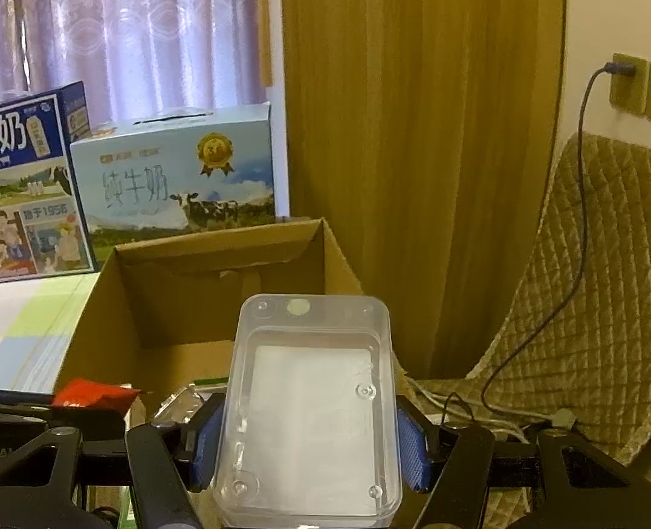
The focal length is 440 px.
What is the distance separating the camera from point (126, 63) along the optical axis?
4.297 feet

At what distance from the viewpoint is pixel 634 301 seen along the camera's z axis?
20.20 inches

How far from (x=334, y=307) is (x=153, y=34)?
1462mm

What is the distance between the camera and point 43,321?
51.6 centimetres

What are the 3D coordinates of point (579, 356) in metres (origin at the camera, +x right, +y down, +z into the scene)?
(0.401, 0.137, 0.624)

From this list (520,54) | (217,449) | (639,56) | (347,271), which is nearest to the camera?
(217,449)

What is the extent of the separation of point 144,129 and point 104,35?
1066mm

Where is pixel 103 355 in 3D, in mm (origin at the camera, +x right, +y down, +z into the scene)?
(-184, 74, 338)

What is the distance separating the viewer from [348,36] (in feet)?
2.089

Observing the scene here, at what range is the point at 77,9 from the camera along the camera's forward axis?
1.182 meters

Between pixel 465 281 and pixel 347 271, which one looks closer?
pixel 347 271

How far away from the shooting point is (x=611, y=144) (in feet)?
1.861

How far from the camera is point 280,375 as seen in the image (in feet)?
0.434

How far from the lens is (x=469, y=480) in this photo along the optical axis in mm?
70

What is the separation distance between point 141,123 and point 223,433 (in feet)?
1.856

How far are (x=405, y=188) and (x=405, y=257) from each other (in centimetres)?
13.8

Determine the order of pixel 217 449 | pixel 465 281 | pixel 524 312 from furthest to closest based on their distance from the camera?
1. pixel 465 281
2. pixel 524 312
3. pixel 217 449

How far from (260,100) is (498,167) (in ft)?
2.929

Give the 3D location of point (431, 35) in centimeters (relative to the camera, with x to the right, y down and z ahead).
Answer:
(17.2, -37.0, 65.1)

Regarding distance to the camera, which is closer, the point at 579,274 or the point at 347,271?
the point at 347,271

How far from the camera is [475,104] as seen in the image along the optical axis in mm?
719

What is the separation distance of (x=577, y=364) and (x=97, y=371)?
25.98 inches

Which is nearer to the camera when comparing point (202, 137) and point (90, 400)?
point (90, 400)
